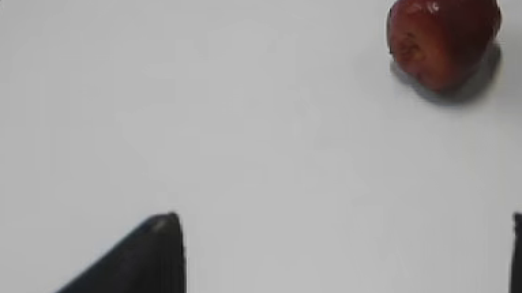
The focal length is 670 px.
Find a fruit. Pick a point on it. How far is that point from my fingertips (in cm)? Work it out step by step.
Where the fingertips would meet: pixel (347, 267), depth ≈ 12.0 cm
Fruit: pixel (442, 26), depth ≈ 42.3 cm
Forward = object depth - fingertip depth = 42.3 - 12.0 = 30.3 cm
Right of the fingertips ≈ 6.6 cm
Down from the fingertips ≈ -7.0 cm
Total distance = sqrt(forward^2 + right^2 + down^2) = sqrt(30.3^2 + 6.6^2 + (-7.0)^2) = 31.8 cm
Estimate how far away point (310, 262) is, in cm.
38.8
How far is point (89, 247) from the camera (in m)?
0.40
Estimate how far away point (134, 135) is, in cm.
46.2
